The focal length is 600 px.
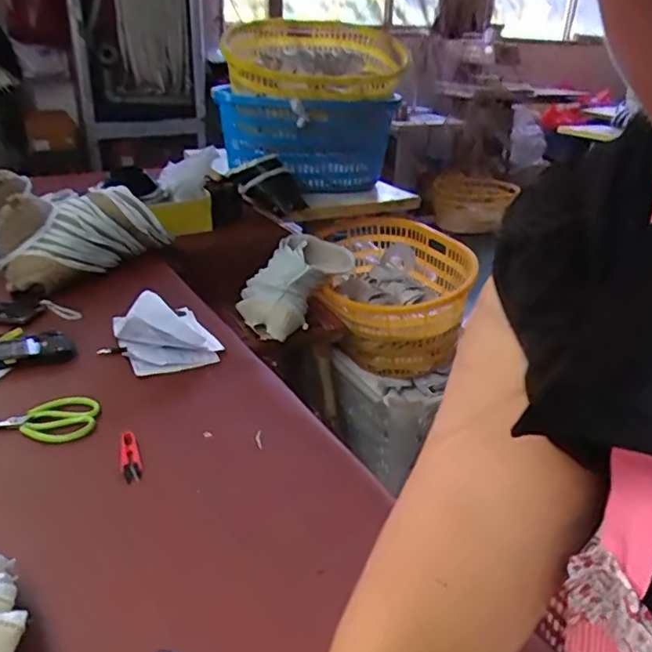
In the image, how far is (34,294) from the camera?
1227 mm

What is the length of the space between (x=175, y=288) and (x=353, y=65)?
0.90m

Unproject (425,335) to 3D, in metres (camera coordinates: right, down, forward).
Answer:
(0.262, 0.024, 1.563)

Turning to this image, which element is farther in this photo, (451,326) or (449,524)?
(451,326)

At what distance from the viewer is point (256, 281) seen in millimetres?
1512

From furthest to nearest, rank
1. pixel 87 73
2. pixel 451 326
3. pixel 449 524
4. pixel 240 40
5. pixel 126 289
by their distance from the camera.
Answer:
1. pixel 87 73
2. pixel 240 40
3. pixel 451 326
4. pixel 126 289
5. pixel 449 524

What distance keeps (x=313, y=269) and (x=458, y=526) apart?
1.21m

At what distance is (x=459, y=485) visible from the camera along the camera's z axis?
0.931ft

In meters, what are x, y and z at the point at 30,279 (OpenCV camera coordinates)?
(-0.606, -0.096, 1.229)

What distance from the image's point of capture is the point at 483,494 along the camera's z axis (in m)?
0.27

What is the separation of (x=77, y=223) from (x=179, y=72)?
4.373 ft

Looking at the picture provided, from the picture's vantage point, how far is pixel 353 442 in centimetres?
160.7

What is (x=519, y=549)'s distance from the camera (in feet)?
0.89

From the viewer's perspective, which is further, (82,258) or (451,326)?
(451,326)

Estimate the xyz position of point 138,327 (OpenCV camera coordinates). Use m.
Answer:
(-0.323, 0.002, 1.031)

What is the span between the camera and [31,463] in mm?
811

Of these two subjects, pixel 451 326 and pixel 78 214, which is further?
pixel 451 326

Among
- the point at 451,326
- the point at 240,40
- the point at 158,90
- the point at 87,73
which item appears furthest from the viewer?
the point at 158,90

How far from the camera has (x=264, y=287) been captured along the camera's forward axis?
149.8 cm

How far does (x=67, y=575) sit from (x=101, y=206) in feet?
2.67

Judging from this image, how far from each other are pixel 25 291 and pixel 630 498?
48.79 inches

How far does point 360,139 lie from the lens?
173.6 centimetres

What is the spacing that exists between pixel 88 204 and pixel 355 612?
1097mm
